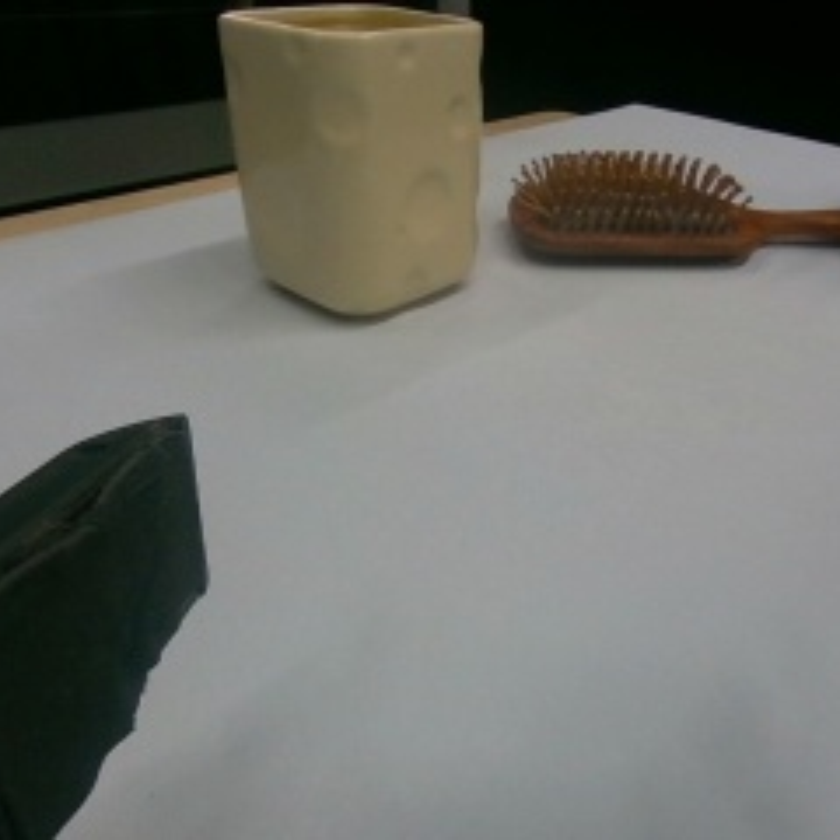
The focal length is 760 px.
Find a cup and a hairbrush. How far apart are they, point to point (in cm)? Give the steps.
Cup: at (351, 78), depth ≈ 26.6 cm
Hairbrush: at (621, 204), depth ≈ 39.0 cm
Offset in the image plane ≈ 11.4 cm
Depth offset = 39.0 − 26.6 = 12.4 cm
Straight-line distance = √(offset in the image plane² + depth offset²) = √(11.4² + 12.4²) = 16.8 cm
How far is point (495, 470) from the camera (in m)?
0.243
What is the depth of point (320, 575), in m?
0.201
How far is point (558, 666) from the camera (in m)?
0.180
